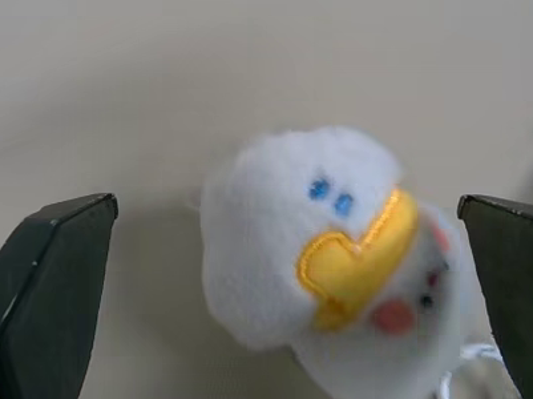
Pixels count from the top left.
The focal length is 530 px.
The breadth of the white plush charm is about 64 mm.
The white plush charm is at a depth of 108 mm.
